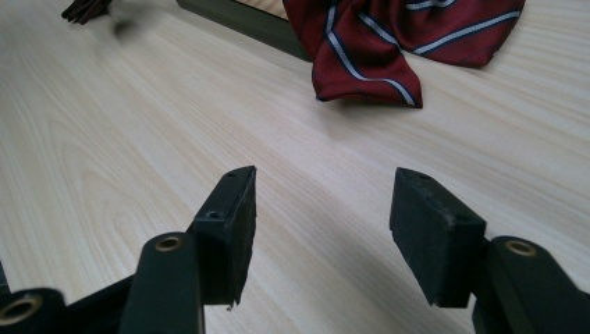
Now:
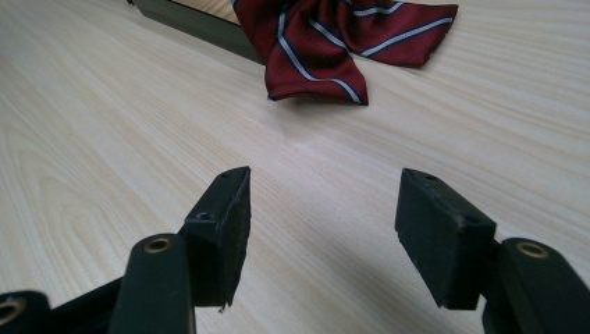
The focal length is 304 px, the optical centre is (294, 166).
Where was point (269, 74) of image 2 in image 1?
[316, 73]
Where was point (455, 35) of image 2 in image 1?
[523, 31]
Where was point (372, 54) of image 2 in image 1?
[426, 52]
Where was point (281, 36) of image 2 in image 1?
[331, 32]
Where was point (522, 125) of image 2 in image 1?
out of view
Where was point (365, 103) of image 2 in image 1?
[419, 106]
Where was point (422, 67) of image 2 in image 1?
[484, 67]
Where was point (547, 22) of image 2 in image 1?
out of view
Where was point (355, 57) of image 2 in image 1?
[407, 55]
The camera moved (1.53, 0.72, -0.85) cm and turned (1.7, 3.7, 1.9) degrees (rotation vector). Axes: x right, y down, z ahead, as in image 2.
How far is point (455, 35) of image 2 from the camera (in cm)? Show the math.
In image 1: (523, 31)
Lens distortion: small
With the camera's turn undone = (523, 31) rotated by (-1.7, -3.7, -1.9) degrees = (487, 41)
Disparity in x = 487 - 455 = 32 px
Pixels from centre = 487 - 294 = 193 px
Depth = (focal length * move right - pixels from centre * move ahead) / disparity = (304 * 1.53 - 193 * (-0.85)) / 32 = (465.12 - (-164.05)) / 32 = 629.17 / 32 = 19.7 cm
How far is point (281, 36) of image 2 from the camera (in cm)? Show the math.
In image 1: (331, 32)
Lens distortion: small
With the camera's turn undone = (331, 32) rotated by (-1.7, -3.7, -1.9) degrees = (307, 42)
Disparity in x = 307 - 281 = 26 px
Pixels from centre = 307 - 294 = 13 px
Depth = (focal length * move right - pixels from centre * move ahead) / disparity = (304 * 1.53 - 13 * (-0.85)) / 26 = (465.12 - (-11.05)) / 26 = 476.17 / 26 = 18.3 cm
